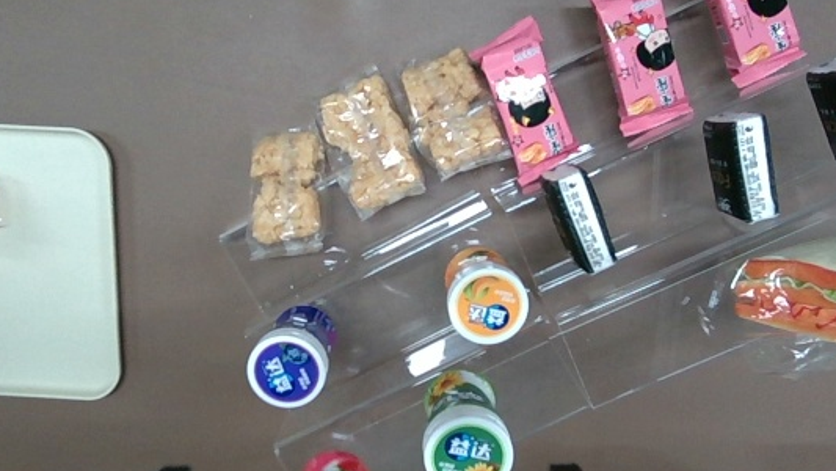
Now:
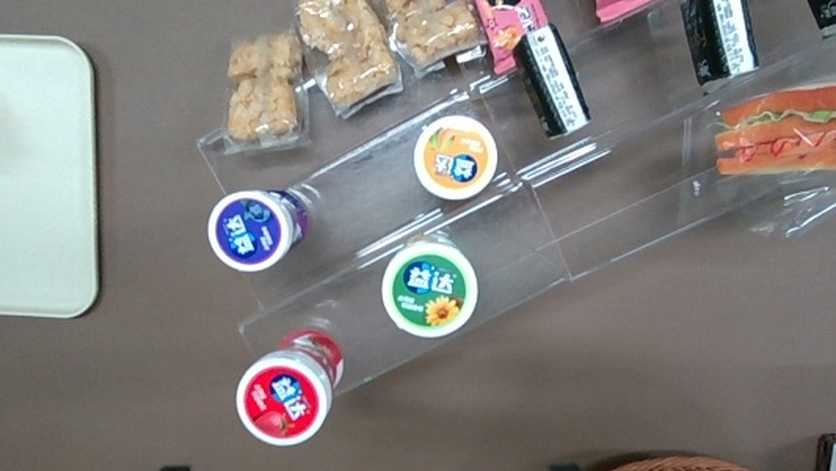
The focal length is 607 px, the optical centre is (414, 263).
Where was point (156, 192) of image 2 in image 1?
[176, 279]
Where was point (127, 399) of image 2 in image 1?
out of view
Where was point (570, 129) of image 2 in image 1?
[596, 270]
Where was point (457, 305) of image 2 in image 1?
[494, 470]
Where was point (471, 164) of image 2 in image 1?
[503, 313]
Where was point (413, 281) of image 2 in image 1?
[453, 450]
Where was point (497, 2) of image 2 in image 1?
[524, 119]
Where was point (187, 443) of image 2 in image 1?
out of view
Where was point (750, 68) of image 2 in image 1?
[771, 215]
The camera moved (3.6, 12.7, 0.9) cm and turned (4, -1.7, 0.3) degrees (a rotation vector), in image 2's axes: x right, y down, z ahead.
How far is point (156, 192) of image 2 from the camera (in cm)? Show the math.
Match in image 1: (176, 279)
Lens distortion: small
Without the rotation = (176, 279) rotated by (-4, 1.7, -0.3) degrees = (196, 322)
Disparity in y = 322 − 192 = 130 px
Pixels from centre = 322 − 263 = 59 px
Depth = (focal length × move down − pixels from centre × move ahead) ÷ disparity = (607 × 12.7 − 59 × 0.9) ÷ 130 = (7708.9 − 53.1) ÷ 130 = 7655.8 ÷ 130 = 58.9 cm
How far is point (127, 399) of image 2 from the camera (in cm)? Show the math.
Match in image 1: out of view, so can't triangulate
Depth by eye ≈ 60.8 cm
